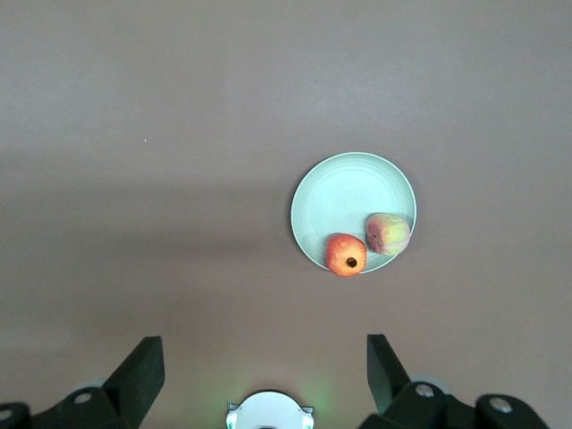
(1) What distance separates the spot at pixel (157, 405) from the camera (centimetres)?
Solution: Close to 74.6 centimetres.
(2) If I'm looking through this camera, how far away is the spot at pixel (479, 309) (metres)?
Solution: 0.683 metres.
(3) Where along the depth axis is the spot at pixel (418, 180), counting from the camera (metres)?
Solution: 0.627 metres, roughly.
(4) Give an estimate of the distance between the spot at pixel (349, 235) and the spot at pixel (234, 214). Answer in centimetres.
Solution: roughly 21.4 centimetres
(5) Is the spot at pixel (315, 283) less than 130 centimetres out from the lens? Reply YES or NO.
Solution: YES
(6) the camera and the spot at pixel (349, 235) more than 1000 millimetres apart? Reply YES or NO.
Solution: NO
